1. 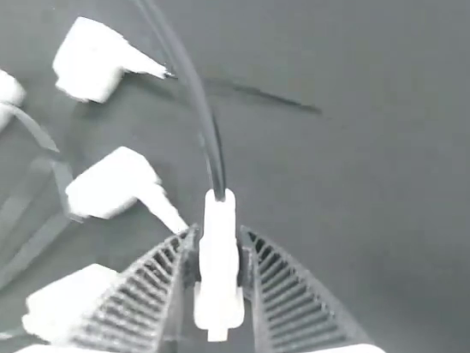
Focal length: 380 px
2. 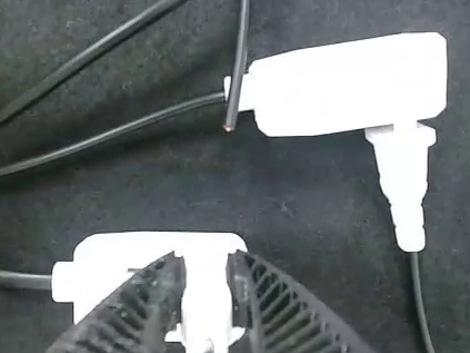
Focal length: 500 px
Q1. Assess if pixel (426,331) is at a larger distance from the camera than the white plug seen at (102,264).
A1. yes

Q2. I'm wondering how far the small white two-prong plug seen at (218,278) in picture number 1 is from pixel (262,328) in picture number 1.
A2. Straight line: 1.3 inches.

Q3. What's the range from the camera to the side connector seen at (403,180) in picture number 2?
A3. 5.5 inches or so.

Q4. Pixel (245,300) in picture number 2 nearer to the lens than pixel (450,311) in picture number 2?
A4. yes

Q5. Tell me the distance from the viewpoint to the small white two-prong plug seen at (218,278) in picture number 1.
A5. The camera is 4.7 inches from the small white two-prong plug seen at (218,278) in picture number 1.

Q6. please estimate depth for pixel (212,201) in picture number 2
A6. Estimated at 6.1 inches.

